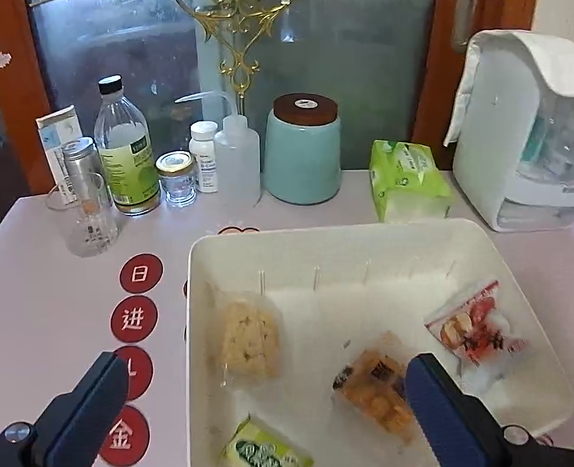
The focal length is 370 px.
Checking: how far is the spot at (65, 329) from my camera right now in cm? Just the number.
35.4

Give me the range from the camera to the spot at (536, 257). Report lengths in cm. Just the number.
47.0

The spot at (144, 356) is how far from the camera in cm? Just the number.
34.0

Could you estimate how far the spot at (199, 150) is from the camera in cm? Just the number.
49.3

